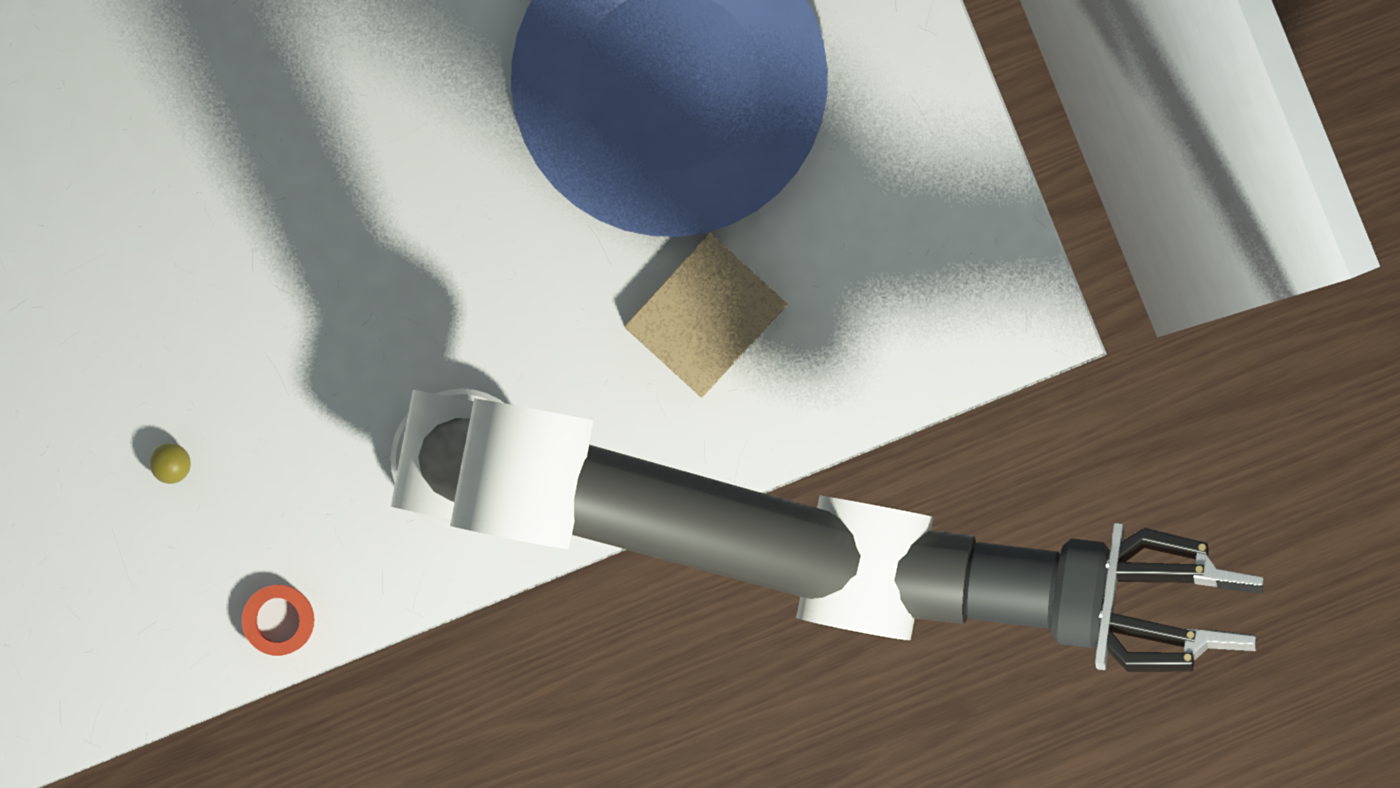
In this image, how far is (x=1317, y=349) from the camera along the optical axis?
462.4 centimetres

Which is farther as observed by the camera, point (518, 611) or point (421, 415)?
point (518, 611)

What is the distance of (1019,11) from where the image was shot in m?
4.63

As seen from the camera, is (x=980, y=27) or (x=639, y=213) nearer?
(x=639, y=213)

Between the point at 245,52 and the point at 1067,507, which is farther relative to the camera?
the point at 1067,507

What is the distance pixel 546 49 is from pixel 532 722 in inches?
42.83

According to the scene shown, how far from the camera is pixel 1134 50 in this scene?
3924 mm

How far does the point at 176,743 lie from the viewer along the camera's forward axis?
461.6cm

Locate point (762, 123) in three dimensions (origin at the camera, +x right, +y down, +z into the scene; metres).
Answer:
(0.045, -0.194, 3.680)

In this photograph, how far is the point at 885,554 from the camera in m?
3.36

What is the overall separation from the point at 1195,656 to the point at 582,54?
669mm

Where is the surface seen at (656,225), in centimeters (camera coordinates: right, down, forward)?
(-3.1, -12.1, 366.9)

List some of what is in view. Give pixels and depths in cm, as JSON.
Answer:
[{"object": "plate", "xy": [669, 105], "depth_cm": 368.3}, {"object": "box", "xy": [705, 315], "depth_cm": 365.7}]

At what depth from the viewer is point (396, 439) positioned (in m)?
3.65

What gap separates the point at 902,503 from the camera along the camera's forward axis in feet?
15.16

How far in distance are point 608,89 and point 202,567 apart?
1.478ft

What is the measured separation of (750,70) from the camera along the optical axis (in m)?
3.68

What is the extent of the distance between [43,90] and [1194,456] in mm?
1339
